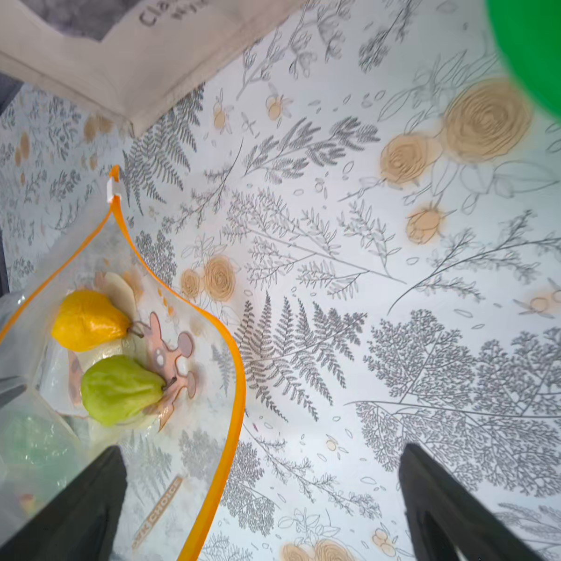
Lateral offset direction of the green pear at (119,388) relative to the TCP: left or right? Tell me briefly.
left
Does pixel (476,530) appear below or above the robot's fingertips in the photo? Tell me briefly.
Pixel (476,530) appears below the robot's fingertips in the photo.
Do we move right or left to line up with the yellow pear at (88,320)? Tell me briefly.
Left, that's it.
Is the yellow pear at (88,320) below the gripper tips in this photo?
No.
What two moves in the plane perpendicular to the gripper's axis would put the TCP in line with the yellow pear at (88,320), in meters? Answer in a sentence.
It's 0.194 m to the left and 0.106 m down in the gripper's frame.
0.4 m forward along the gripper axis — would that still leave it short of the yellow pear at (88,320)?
No
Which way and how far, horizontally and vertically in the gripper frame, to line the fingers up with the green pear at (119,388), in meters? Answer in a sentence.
To center the green pear at (119,388) on the tool axis, the gripper moves 0.146 m to the left and 0.150 m down.
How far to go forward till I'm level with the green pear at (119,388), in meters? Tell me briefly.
0.183 m or so.
